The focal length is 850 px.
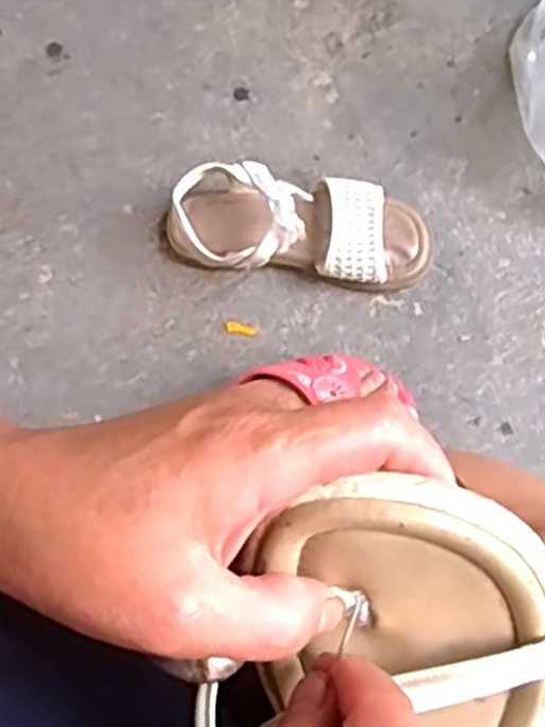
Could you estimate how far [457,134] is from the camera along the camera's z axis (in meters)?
0.80

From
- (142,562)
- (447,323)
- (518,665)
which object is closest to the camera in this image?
(142,562)

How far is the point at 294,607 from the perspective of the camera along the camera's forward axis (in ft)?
0.71

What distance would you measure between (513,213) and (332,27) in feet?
0.88

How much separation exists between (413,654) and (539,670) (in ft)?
0.12

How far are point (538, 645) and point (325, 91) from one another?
69.4cm

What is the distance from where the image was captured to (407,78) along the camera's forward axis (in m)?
0.83

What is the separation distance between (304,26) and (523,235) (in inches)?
12.10

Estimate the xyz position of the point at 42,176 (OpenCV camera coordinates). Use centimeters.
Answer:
(-21.4, -17.5, 81.9)

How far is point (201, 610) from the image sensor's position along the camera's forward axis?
7.94 inches

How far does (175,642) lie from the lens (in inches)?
7.93

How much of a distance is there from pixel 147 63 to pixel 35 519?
0.72m

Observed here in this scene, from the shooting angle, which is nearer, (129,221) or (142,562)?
(142,562)

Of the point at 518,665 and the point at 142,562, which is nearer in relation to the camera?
the point at 142,562

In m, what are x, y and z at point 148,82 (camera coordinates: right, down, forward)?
(-0.118, -0.272, 0.841)

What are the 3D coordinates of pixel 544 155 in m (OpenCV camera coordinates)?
(0.256, -0.194, 0.781)

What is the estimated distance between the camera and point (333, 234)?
2.395ft

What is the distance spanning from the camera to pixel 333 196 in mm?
745

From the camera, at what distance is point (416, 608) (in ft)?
0.77

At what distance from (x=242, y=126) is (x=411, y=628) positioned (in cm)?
66.4

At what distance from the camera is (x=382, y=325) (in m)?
0.76

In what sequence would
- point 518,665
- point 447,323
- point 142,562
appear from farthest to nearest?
point 447,323 > point 518,665 > point 142,562
